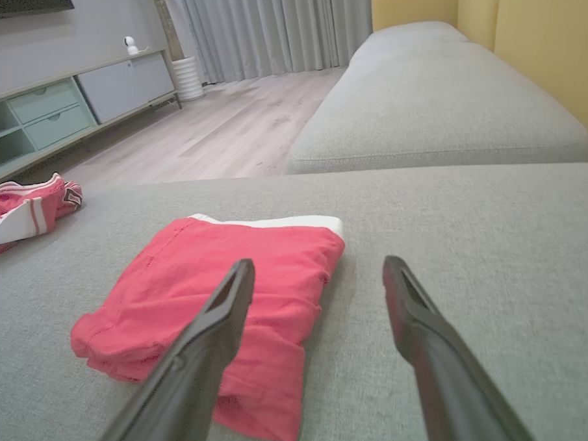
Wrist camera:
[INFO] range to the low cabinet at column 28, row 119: 1904 mm
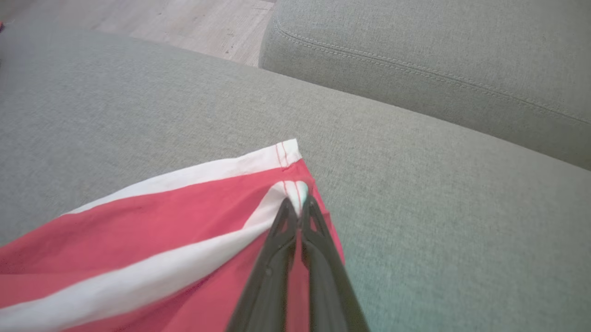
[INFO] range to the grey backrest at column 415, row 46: 287 mm
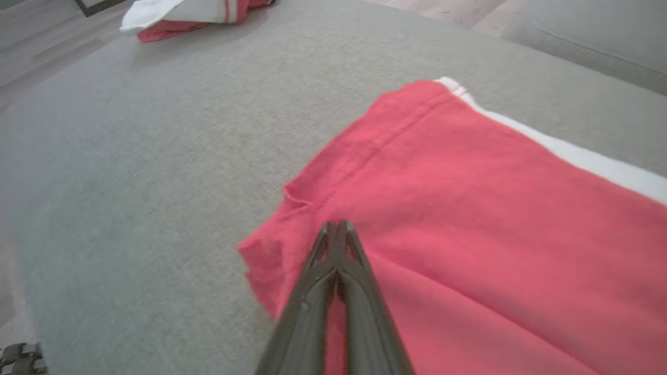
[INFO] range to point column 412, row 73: 213 mm
